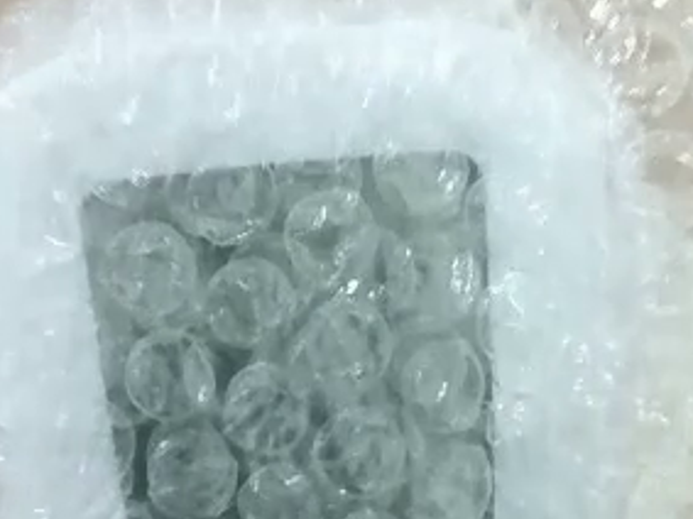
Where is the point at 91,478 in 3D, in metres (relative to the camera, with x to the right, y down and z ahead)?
(-0.025, 0.021, 0.082)

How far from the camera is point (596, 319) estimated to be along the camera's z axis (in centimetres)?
8.5

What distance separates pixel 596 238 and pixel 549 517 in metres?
0.029

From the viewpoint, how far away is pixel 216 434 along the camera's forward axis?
3.26 inches

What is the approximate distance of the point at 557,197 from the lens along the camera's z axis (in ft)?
0.276

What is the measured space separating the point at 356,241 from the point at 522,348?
1.9 cm

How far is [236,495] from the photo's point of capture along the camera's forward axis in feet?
0.274

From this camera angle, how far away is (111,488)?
8.2cm

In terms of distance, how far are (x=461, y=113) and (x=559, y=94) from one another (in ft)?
0.033

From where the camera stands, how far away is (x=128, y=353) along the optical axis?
8.1 cm

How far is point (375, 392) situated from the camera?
84 millimetres

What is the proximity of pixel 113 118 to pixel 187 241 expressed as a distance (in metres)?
0.013

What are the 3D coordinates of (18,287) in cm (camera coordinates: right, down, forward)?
(-3.1, 0.2, 8.0)

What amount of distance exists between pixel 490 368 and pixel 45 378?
0.043 m

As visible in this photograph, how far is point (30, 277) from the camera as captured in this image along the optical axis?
8.0 cm

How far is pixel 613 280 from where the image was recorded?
0.281ft

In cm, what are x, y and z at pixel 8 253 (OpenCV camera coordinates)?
(-3.1, -0.1, 7.9)
